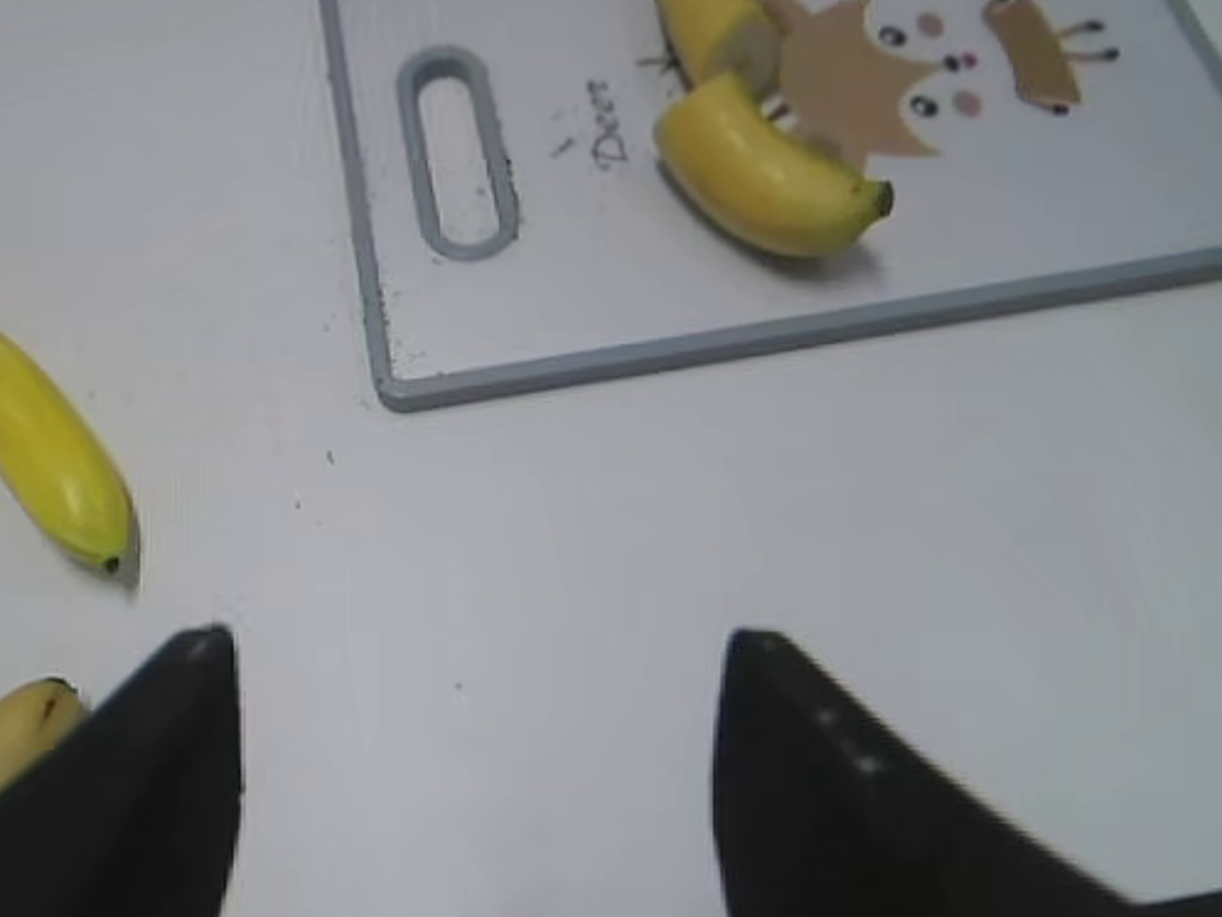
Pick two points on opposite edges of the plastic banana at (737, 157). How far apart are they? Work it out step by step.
Real size ≈ 8.3 cm
Endpoints: (670, 110), (855, 240)
Size in the image = sqrt((855 - 670)^2 + (240 - 110)^2) = 226 px
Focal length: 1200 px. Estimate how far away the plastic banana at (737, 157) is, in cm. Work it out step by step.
Depth = focal length * real size / size in the image = 1200 * 8.3 / 226 = 44.1 cm
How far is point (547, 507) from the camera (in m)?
0.428
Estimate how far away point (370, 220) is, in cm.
48.6
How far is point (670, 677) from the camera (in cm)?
39.6
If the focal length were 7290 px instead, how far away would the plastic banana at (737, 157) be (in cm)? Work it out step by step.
Depth = focal length * real size / size in the image = 7290 * 8.3 / 226 = 267.7 cm
